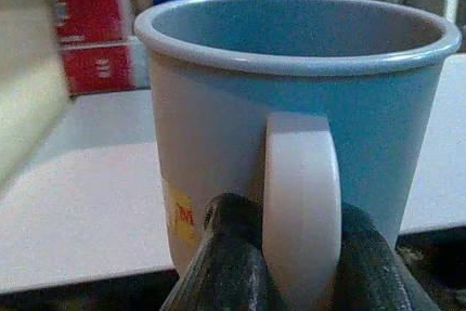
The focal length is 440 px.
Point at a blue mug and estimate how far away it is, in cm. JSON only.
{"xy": [297, 125], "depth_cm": 8.2}
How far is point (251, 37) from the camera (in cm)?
15.2
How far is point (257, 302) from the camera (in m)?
0.06
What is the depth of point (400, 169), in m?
0.11
